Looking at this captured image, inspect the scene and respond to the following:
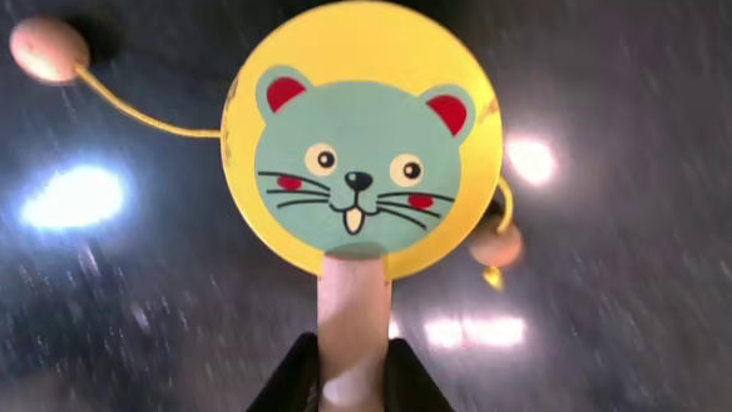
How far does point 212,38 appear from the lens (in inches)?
3.16

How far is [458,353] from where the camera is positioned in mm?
110

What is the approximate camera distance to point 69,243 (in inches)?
3.91

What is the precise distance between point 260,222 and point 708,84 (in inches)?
3.51

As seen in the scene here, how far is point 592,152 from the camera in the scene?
0.284ft

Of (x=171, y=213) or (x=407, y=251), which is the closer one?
(x=407, y=251)

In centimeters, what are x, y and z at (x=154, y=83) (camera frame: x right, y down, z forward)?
(-4.4, -2.5, 8.4)

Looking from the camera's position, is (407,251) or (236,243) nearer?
(407,251)

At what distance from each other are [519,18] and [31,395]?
168 millimetres

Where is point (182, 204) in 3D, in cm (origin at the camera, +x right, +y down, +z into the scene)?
(-4.3, 0.0, 9.5)

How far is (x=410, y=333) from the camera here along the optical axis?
0.355 ft

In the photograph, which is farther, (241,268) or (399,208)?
(241,268)

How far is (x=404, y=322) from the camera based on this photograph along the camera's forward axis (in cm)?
10.7

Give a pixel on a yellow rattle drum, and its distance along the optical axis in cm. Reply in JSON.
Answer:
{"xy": [366, 137], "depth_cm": 6.9}

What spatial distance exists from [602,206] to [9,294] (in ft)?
0.490

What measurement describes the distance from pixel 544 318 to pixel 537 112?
2.13 inches

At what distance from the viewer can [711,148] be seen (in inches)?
3.37

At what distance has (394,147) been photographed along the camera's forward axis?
0.227 ft
